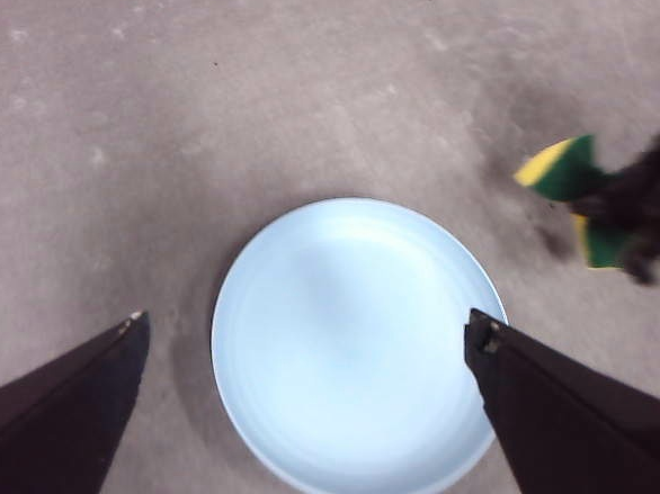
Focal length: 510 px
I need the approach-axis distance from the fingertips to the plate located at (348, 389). 16.8 centimetres from the fingertips.
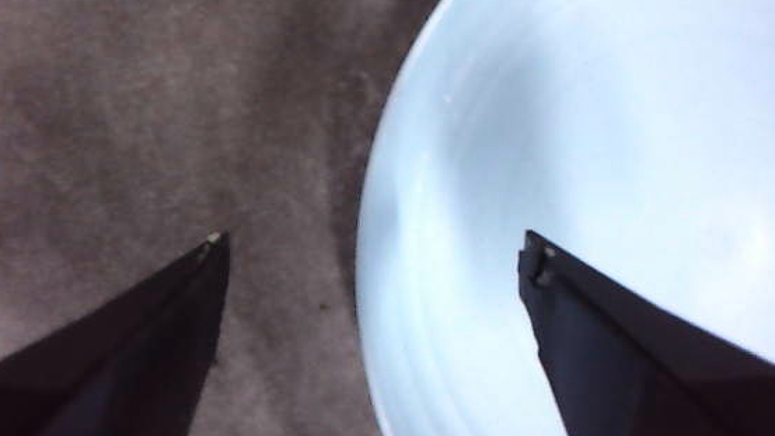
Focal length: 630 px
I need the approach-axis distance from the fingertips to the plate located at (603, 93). 4.8 centimetres from the fingertips.
